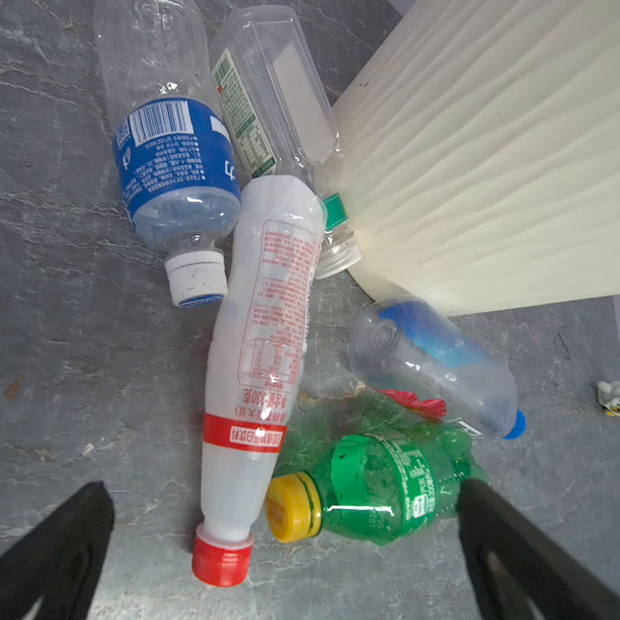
**Listing them left to right as the camera sees them, which should I name first, the yellow cap at (292, 494) or the blue-labelled bottle at (172, 149)? Format: JSON**
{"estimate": "the blue-labelled bottle"}

**Would it be a mistake to describe the yellow cap at (292, 494) as being to the left of the blue-labelled bottle at (172, 149) in this photo? Format: JSON**
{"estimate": "yes"}

**If objects were handed over in order from the top of the image to the bottom, which of the blue-labelled bottle at (172, 149) or the red cap at (220, 567) would be handed over first? Format: JSON**
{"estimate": "the blue-labelled bottle"}

